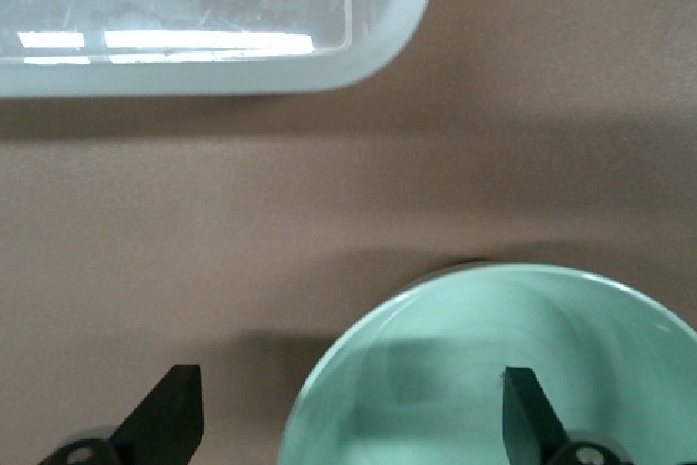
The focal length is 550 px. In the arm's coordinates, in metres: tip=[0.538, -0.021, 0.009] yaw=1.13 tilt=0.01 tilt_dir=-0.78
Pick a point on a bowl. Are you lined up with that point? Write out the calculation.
Bowl: pixel (424, 444)
Where the gripper would land: (353, 393)
Error right in the picture ≈ 0.021 m
Error up in the picture ≈ -0.020 m
Picture right, in the arm's axes = (cos(yaw), sin(yaw)) = (cos(1.13), sin(1.13)) = (0.427, 0.904)
Picture up, in the arm's axes = (-sin(yaw), cos(yaw)) = (-0.904, 0.427)
Move = error right · picture right + error up · picture up = 0.021 · (0.427, 0.904) + (-0.020) · (-0.904, 0.427) = (0.027, 0.010) m
New position = tip + move = (0.538, -0.021) + (0.027, 0.010) = (0.565, -0.011) m
Length of the move = √(0.027² + 0.010²) = 0.029 m
Lined up (within 0.02 m)? 0.029 ≥ 0.02, so no
